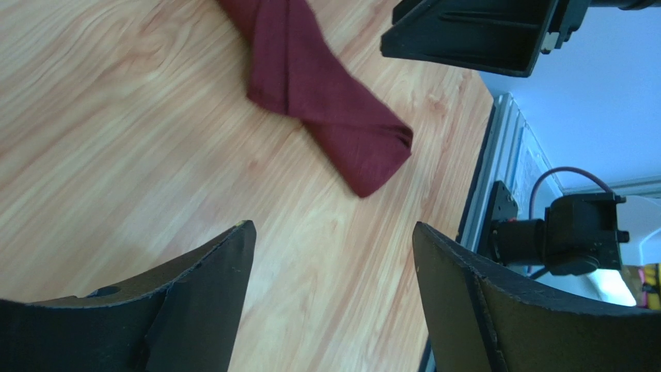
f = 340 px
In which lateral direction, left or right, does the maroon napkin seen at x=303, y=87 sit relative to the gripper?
left
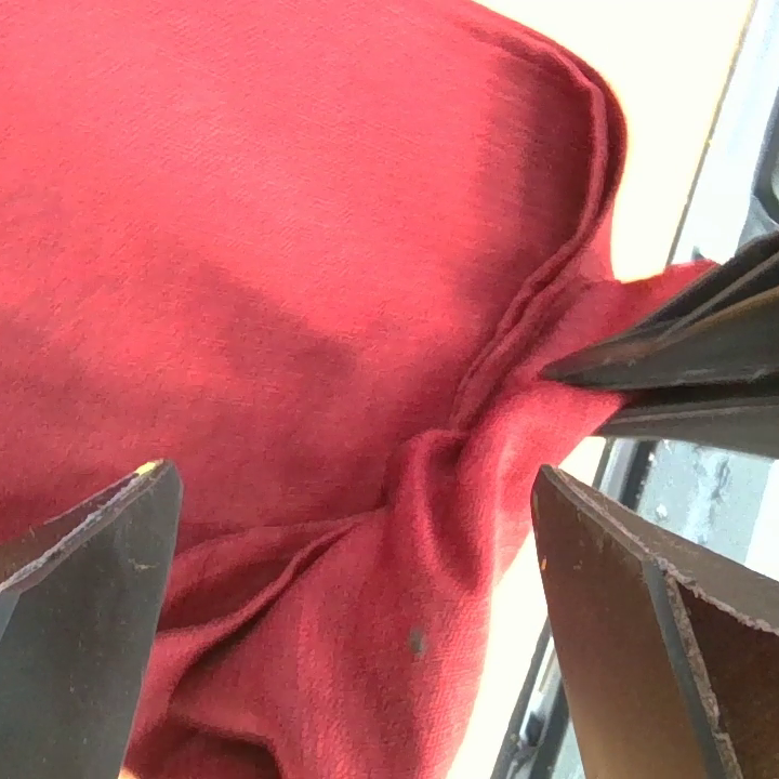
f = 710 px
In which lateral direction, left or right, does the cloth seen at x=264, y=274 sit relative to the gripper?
left
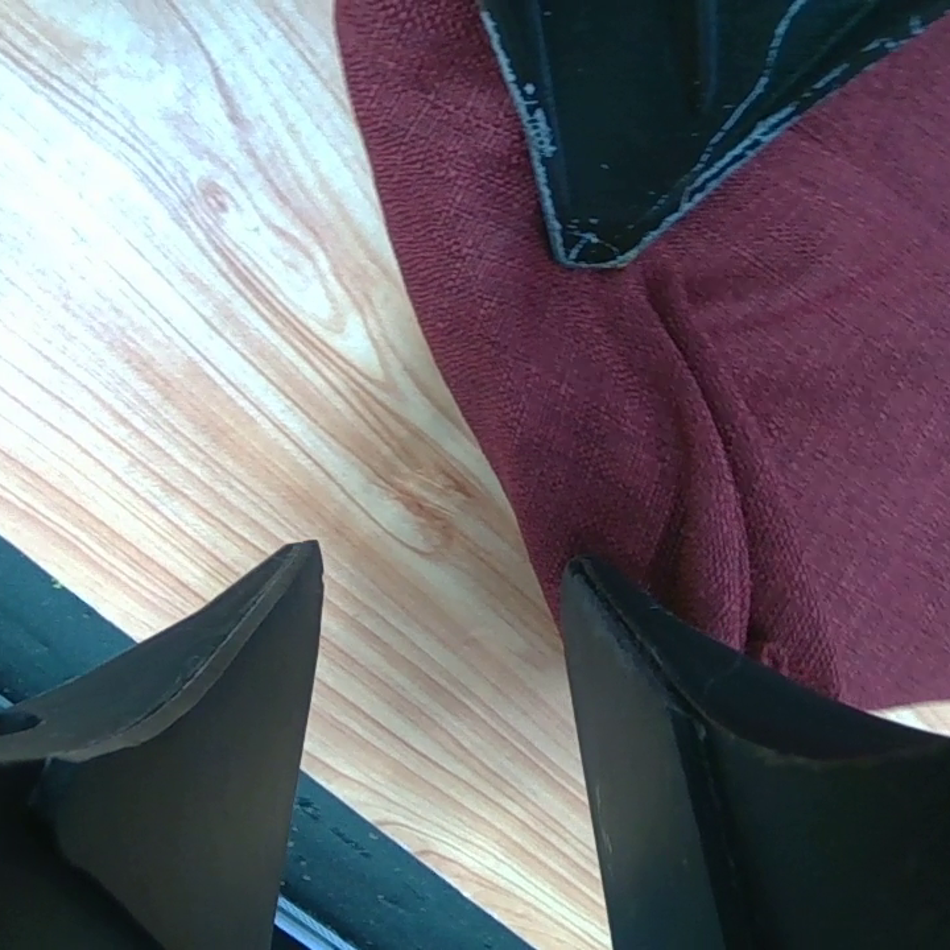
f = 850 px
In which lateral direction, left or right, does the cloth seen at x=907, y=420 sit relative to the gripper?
right
